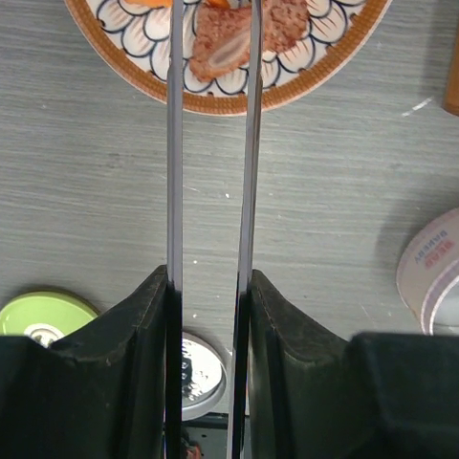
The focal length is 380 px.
Ignoring sideways offset, the patterned plate @ (192, 91) is ahead of the fingertips along the gripper's axis by 6 inches.
Ignoring sideways offset, the green disc @ (44, 314) is ahead of the fingertips along the gripper's axis by 3 inches.
I need to move sideways to line up with the green disc @ (44, 314), and the move is 6 inches to the left.
